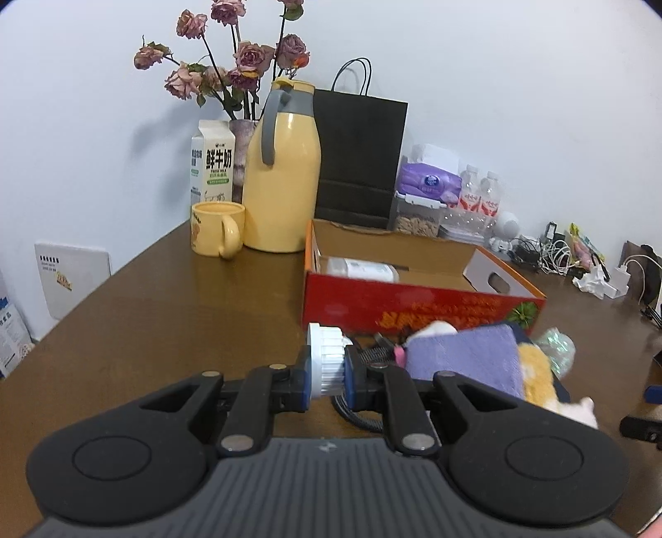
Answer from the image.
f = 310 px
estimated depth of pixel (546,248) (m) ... 0.759
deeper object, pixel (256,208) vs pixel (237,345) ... pixel (256,208)
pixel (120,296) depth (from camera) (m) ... 0.343
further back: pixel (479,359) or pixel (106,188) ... pixel (106,188)
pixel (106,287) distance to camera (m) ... 0.354
